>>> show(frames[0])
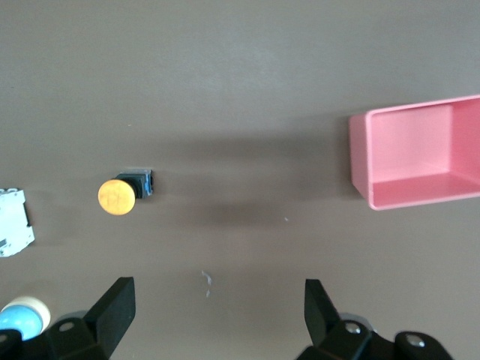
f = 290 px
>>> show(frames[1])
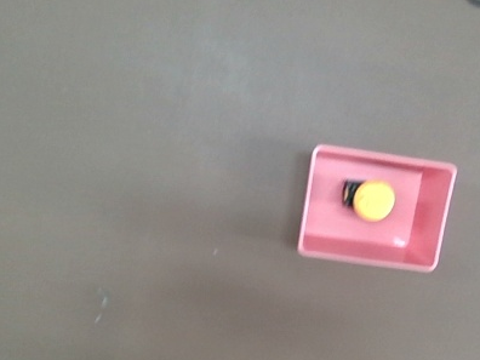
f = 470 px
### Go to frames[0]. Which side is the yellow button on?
left

